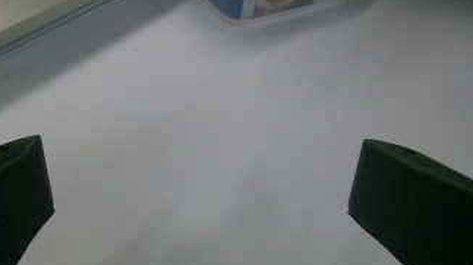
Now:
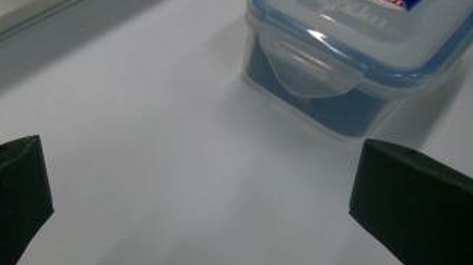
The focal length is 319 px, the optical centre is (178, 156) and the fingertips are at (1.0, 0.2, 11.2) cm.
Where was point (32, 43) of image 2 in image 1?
[53, 46]
